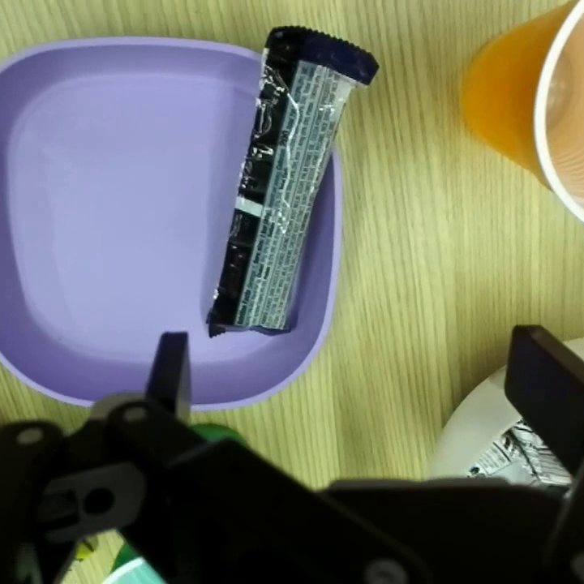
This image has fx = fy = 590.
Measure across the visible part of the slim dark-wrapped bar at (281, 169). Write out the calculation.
Real span ≈ 15.2 cm
Edges: (224, 331), (329, 35)
Span in the image = sqrt((329 - 224)^2 + (331 - 35)^2) = 314 px
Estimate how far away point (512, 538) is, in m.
0.08
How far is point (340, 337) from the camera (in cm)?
33.5
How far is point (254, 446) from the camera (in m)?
0.36
